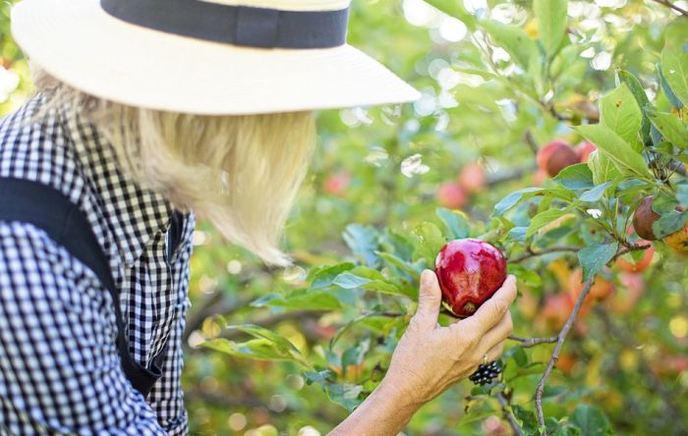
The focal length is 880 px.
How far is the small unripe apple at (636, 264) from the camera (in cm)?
154.9
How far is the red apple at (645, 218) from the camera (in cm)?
117.5
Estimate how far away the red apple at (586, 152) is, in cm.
157.7
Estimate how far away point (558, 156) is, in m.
1.580
